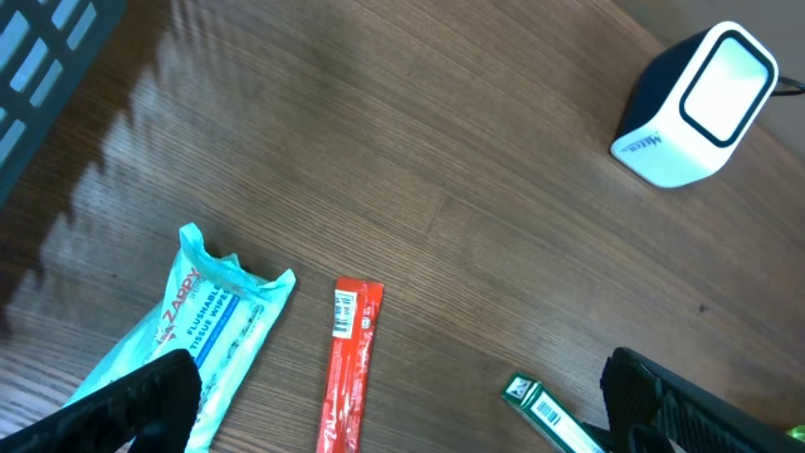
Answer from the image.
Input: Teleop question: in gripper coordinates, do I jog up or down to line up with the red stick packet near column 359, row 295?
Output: Down
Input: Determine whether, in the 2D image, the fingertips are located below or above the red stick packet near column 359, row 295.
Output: Below
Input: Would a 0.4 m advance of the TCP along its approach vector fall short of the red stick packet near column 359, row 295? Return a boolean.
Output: False
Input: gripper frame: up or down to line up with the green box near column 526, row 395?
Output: Down
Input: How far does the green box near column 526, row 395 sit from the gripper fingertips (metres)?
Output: 0.268 m
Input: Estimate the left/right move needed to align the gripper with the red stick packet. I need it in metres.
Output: 0.032 m left
